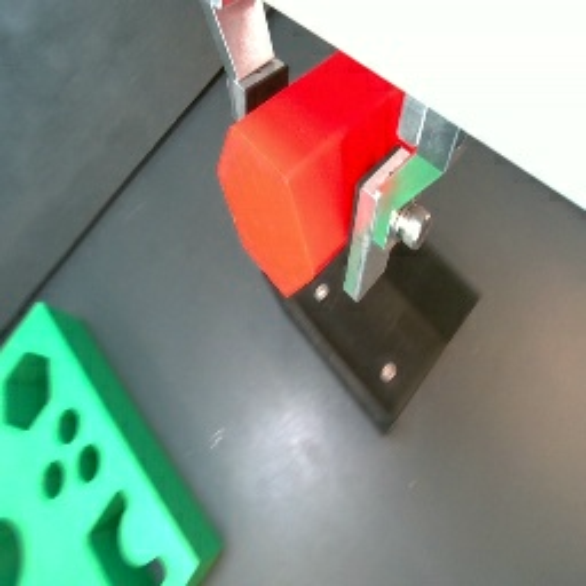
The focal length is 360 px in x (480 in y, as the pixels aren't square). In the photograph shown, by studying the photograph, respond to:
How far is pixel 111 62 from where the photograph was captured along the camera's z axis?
362 millimetres

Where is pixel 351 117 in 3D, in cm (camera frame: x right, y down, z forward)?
(2.2, -4.5, 12.1)

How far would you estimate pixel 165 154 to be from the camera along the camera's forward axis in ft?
1.31

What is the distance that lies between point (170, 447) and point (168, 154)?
0.24 m

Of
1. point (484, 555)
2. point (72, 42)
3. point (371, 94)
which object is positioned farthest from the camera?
point (72, 42)

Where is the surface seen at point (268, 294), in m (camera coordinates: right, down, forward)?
(-0.016, -0.001, 0.337)

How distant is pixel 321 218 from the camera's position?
0.393 ft

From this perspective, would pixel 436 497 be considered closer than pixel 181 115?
Yes

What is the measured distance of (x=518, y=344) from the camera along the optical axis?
0.931 feet

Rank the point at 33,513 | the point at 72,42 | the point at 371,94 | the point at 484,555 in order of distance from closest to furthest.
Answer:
the point at 371,94 < the point at 484,555 < the point at 33,513 < the point at 72,42

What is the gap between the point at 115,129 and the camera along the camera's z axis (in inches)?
14.88

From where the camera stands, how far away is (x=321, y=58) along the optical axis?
0.39 m

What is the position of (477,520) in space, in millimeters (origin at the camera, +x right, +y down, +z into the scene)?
(141, 125, 262)

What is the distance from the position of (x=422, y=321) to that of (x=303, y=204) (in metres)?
0.21

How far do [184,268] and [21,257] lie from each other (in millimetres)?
175

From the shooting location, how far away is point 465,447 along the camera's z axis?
0.900 feet

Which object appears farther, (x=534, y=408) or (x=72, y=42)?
(x=72, y=42)

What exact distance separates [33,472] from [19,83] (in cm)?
27.0

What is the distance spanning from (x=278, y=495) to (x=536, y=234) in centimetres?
27.3

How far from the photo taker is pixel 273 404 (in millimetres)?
312

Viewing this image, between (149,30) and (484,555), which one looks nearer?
(484,555)

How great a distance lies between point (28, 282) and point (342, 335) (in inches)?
13.12

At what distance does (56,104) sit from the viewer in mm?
354
